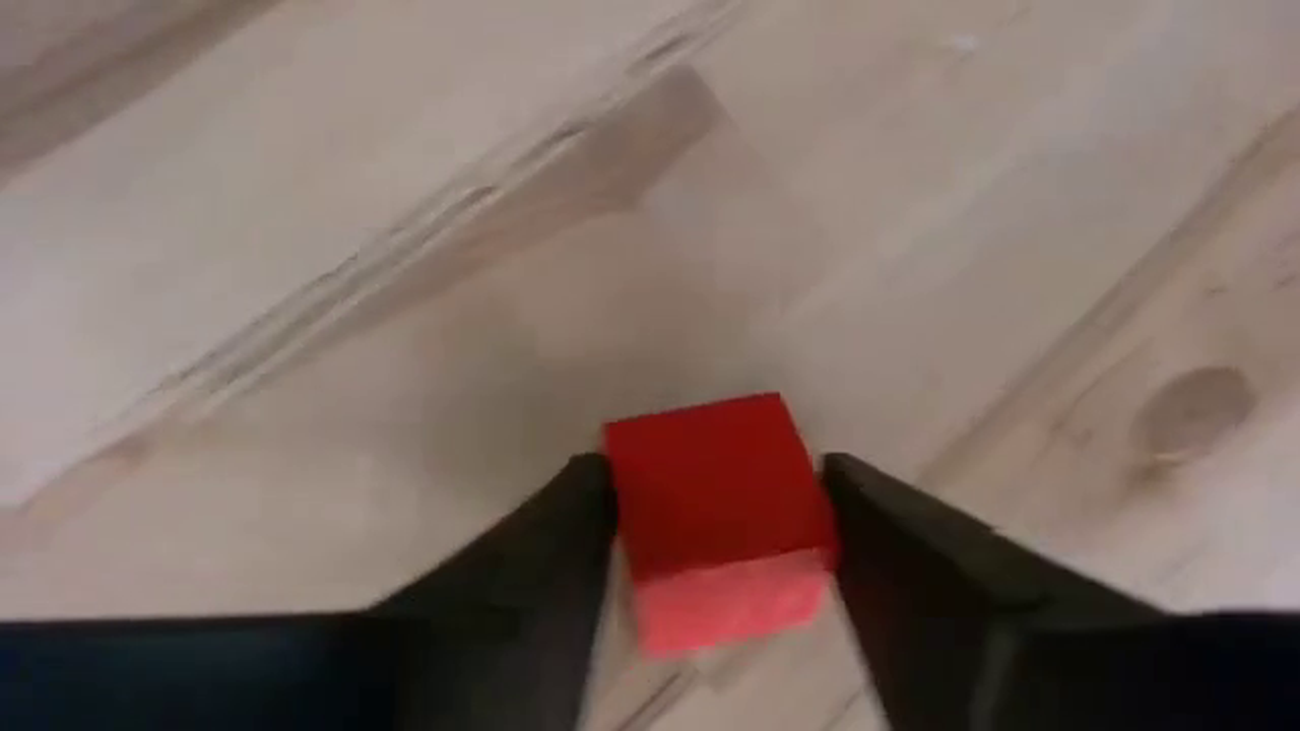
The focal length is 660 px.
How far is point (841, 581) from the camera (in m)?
0.097
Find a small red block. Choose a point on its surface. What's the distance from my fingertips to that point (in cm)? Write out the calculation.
Where the fingertips would meet: pixel (727, 480), depth ≈ 10.9 cm
Small red block: pixel (724, 506), depth ≈ 9.5 cm
Forward = object depth - fingertip depth = 9.5 - 10.9 = -1.4 cm
Right of the fingertips ≈ -0.2 cm
Down from the fingertips ≈ 0.1 cm
Straight-line distance = √(forward² + right² + down²) = √((-1.4)² + (-0.2)² + 0.1²) = 1.4 cm
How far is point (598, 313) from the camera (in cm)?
10.4
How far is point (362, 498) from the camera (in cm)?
9.8
